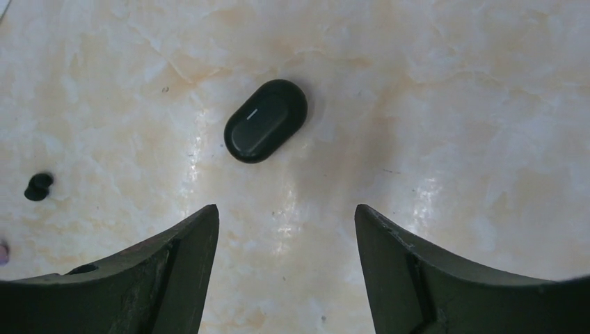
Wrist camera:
I need the depth offset of point 97,224 relative to point 421,53, please. Tell me briefly.
Answer:
8.3 cm, approximately.
What is the depth value of point 65,198? Tell me briefly.
Answer:
28.2 cm, roughly.
Between point 431,34 and point 376,275, which is at greater depth? Answer in a sentence.
Answer:
Point 431,34 lies farther out.
Could you estimate how far point 349,90 is from the camera? Tell me briefly.
Answer:
Somewhere near 20.8 cm.
need distance point 97,224 to point 376,275
Tell me briefly.
Answer:
approx 27.1 cm
Along the viewing direction, how far away is point 317,129? Tell me briefly.
Answer:
Somewhere near 21.7 cm.
What's the 3D distance point 65,198 to point 349,90? Tell me briefly.
Answer:
About 27.9 cm apart.
how far is point 317,129 from point 421,53 in real life
Answer in a sentence.
Answer:
I'd say 8.4 cm.
